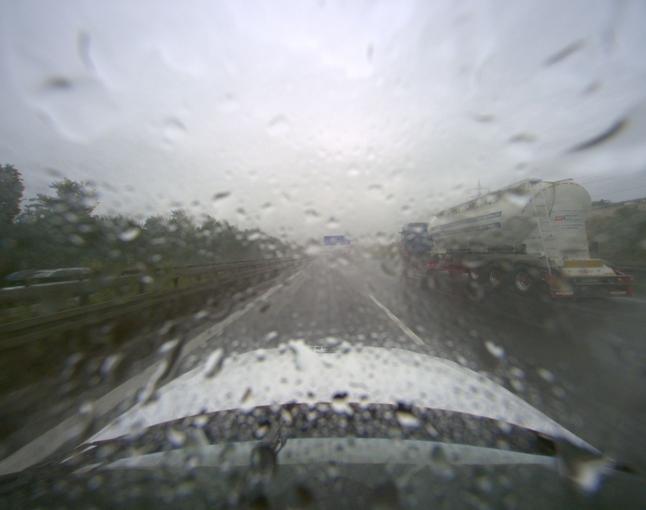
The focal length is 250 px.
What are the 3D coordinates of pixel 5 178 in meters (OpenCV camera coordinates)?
(-29.29, -6.93, 22.94)

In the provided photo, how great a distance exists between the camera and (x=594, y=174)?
695 centimetres

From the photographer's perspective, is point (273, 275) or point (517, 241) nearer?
point (517, 241)

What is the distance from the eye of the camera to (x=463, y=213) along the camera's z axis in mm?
11667

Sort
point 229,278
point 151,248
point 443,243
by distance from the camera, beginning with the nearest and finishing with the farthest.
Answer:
point 229,278 < point 443,243 < point 151,248

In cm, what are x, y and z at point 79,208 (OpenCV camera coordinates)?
(-3011, -572, 3069)

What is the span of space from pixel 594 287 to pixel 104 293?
12.6 meters

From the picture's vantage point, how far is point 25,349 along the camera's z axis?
11.1 feet

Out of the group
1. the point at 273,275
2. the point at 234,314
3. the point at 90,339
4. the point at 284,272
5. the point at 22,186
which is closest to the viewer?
the point at 90,339

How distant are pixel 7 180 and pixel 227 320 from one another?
33904 millimetres

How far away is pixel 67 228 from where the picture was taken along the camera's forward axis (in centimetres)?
2810

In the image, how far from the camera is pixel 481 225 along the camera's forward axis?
32.9 feet

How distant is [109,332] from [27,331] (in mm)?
1265

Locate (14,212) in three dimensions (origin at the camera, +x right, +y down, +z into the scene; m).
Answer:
(-29.08, -3.93, 23.46)

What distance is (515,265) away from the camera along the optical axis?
806 centimetres

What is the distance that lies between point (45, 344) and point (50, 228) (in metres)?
34.8

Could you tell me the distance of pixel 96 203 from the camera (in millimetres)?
33949

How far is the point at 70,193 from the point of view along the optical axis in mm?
30793

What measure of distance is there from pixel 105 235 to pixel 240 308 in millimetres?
35347

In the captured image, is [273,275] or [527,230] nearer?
[527,230]

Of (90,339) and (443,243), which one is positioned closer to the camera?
(90,339)

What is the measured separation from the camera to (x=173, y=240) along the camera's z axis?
160 ft

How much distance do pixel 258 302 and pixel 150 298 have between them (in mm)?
2989
